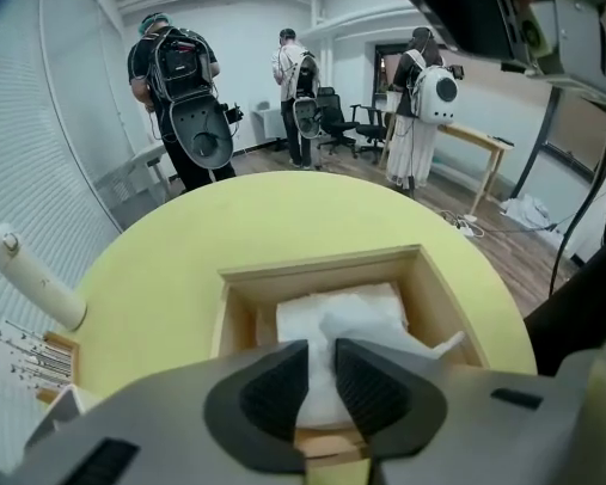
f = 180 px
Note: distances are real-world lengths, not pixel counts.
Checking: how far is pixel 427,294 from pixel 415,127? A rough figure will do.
approx. 176 cm

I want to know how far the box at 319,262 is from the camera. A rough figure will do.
approx. 12 cm

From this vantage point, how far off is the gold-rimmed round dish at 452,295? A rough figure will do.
no gold-rimmed round dish in this image

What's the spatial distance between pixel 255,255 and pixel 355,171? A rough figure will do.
approx. 218 cm

